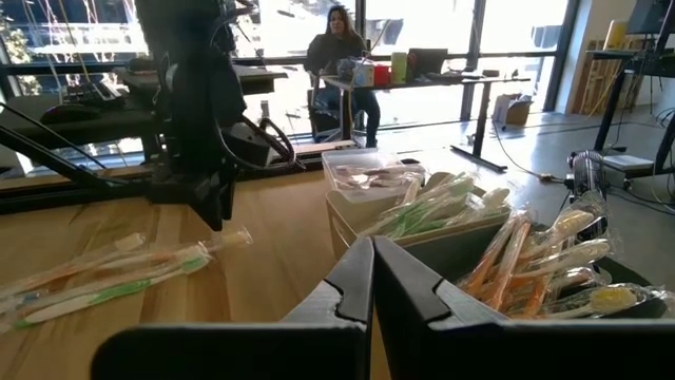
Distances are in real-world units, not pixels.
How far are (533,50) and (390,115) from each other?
217.0 centimetres

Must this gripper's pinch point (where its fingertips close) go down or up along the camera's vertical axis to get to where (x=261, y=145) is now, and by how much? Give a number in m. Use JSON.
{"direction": "up", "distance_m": 0.070}

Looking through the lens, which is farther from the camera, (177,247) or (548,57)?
(548,57)

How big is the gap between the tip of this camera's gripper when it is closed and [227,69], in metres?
0.263

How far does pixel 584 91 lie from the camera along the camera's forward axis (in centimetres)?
446.7

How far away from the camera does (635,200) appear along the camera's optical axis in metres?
2.466

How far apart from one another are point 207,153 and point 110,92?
0.933 metres

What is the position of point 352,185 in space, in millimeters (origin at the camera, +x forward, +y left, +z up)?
(493, -12, 7)

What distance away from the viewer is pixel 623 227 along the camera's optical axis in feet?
7.057

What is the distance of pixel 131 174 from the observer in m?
0.670

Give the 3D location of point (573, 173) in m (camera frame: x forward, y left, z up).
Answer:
(1.746, -1.176, 0.085)

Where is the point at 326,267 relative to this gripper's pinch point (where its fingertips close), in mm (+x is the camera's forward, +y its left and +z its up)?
(314, 33, -77)

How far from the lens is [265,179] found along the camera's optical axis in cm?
68.5

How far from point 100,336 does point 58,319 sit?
61 millimetres

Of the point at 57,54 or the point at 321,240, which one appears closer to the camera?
the point at 321,240

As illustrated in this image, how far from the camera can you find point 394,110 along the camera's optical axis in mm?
3941

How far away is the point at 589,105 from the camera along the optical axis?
14.761 feet

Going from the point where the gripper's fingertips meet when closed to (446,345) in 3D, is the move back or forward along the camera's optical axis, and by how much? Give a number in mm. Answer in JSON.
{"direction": "back", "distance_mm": 59}

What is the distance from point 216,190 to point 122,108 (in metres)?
0.780

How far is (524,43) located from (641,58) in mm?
1970

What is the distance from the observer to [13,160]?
8.937 feet

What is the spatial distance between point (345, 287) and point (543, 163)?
3.556 m

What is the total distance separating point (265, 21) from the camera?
3229mm

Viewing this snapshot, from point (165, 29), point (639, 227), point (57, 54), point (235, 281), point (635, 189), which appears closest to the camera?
point (165, 29)

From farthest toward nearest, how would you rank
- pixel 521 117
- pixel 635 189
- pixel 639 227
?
pixel 521 117 → pixel 635 189 → pixel 639 227

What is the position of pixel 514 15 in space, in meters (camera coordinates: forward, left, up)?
(4.110, -2.055, 2.118)

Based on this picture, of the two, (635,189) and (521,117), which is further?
(521,117)
